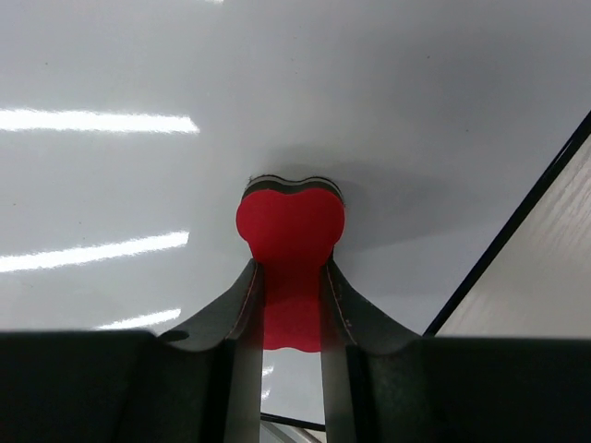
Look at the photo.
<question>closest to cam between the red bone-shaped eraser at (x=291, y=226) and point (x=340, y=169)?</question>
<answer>the red bone-shaped eraser at (x=291, y=226)</answer>
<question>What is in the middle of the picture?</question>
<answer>It is a red bone-shaped object with a dark layer underneath, which looks like a whiteboard eraser.</answer>
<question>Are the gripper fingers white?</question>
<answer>No, they're black.</answer>
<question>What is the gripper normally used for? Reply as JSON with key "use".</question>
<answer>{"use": "grasping and holding objects"}</answer>
